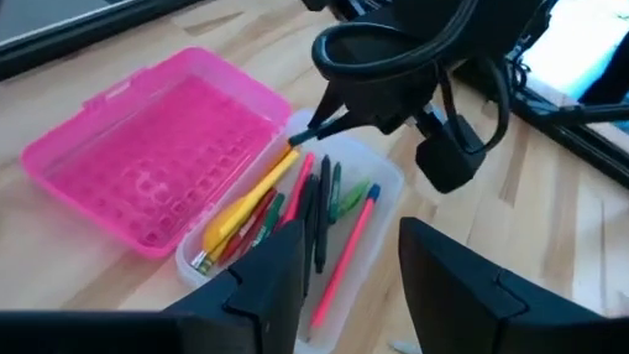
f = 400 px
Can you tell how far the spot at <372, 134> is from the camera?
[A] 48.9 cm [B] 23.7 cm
[A] 48.9 cm
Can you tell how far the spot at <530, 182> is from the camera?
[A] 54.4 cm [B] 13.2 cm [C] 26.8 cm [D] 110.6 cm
[A] 54.4 cm
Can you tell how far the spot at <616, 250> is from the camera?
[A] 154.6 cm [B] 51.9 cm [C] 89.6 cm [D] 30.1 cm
[B] 51.9 cm
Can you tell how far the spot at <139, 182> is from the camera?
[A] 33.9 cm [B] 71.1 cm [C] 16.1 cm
[A] 33.9 cm
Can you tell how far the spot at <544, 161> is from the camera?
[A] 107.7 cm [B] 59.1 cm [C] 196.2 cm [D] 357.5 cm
[B] 59.1 cm
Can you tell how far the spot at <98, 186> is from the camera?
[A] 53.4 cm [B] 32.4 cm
[B] 32.4 cm
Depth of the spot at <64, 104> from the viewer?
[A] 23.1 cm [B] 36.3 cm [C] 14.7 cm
[B] 36.3 cm
